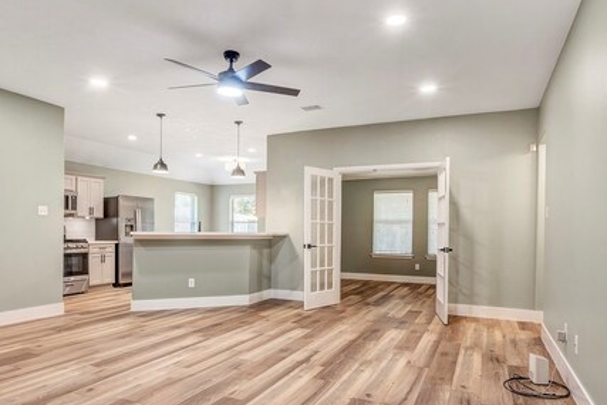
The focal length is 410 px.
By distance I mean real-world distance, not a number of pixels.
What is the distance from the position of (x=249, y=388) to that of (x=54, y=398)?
1277mm

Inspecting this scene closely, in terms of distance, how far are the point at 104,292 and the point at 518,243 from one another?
21.7 ft

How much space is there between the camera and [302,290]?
20.9ft

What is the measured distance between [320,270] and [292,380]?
10.5 ft

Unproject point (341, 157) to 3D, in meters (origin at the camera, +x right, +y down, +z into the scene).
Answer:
(0.58, -0.68, 6.40)

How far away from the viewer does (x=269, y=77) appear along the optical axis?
14.2ft

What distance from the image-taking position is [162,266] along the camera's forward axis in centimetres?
543

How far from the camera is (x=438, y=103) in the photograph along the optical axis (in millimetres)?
5184

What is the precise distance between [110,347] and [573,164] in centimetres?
411

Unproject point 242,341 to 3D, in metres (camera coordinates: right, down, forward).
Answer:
(-0.62, 1.40, 3.95)

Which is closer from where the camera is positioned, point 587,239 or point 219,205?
point 587,239

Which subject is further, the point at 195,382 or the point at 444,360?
the point at 444,360

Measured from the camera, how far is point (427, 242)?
28.2 feet

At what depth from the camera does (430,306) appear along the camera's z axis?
6077 mm

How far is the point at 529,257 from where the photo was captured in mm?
5211

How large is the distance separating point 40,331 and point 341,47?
4232 mm

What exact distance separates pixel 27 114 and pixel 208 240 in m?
2.70

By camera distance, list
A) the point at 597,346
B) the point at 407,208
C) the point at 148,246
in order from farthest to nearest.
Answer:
the point at 407,208, the point at 148,246, the point at 597,346

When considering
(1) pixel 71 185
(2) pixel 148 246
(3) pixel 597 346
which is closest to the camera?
(3) pixel 597 346

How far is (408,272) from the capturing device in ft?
28.5

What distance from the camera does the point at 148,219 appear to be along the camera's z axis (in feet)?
28.7

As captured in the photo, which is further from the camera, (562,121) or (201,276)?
(201,276)

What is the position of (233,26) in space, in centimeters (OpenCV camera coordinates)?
(-55, -137, 325)
